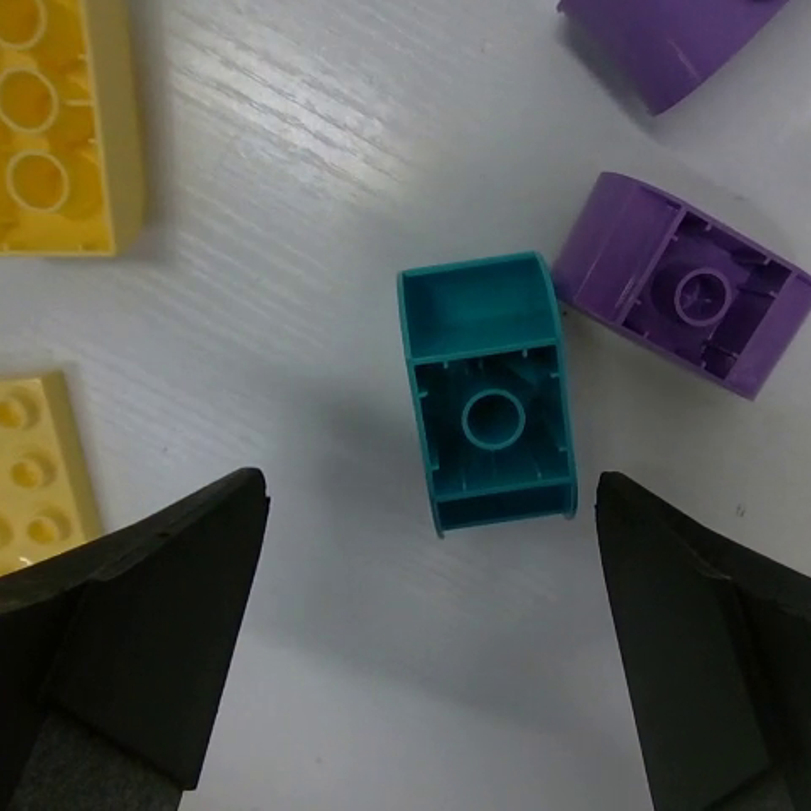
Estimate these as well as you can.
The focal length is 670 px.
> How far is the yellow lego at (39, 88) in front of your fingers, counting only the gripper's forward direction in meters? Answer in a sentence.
Looking down the gripper's axis, the fingertips are behind the yellow lego at (39, 88) by 0.054 metres.
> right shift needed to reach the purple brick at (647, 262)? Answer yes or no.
Yes.
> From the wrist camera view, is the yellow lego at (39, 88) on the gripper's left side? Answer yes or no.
Yes.
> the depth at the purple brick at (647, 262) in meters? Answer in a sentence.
From the viewpoint of this photo, the purple brick at (647, 262) is 0.148 metres away.
